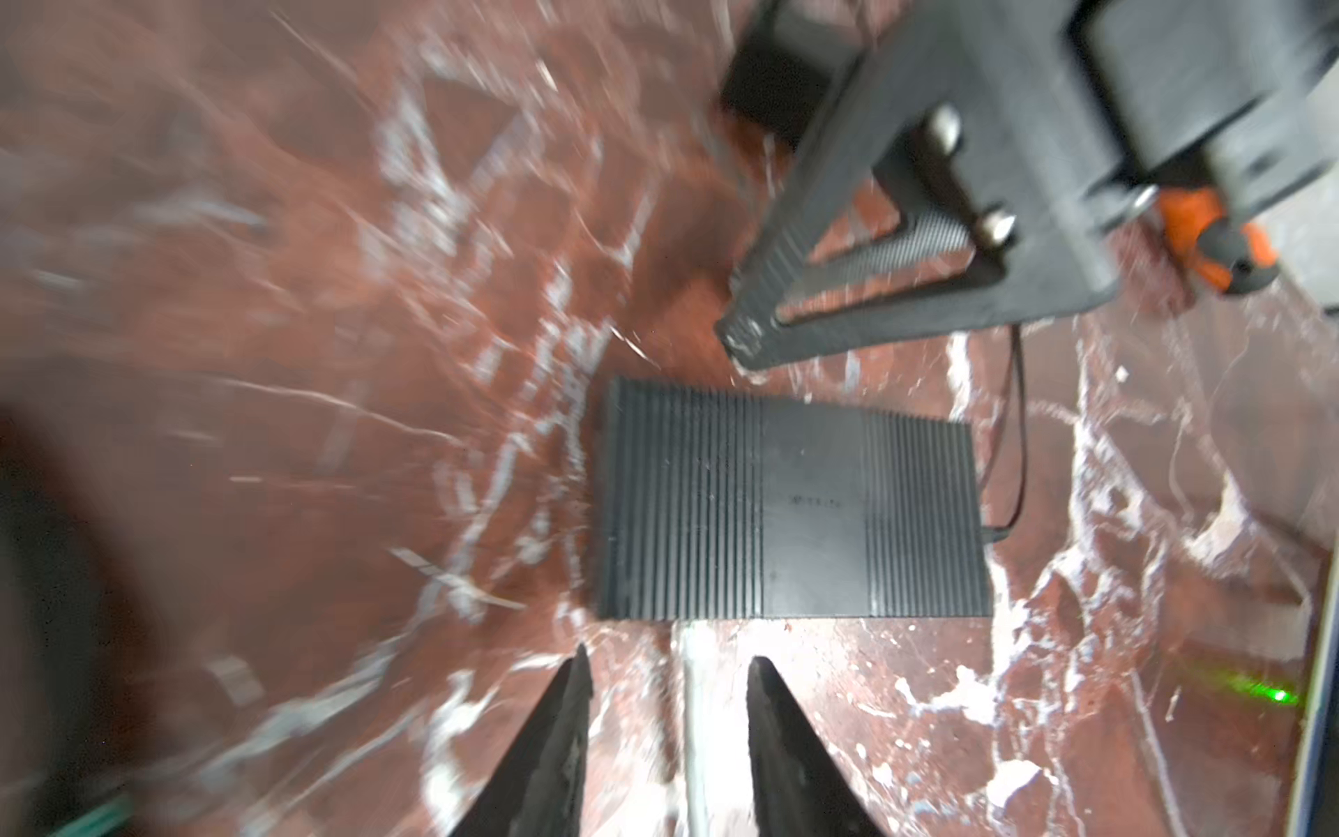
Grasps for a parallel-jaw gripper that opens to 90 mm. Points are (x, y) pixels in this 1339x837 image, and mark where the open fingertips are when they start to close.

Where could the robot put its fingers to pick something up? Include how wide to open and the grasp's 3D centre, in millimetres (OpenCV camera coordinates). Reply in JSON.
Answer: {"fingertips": [[782, 384], [786, 642]], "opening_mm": 86, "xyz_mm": [43, 30, 170]}

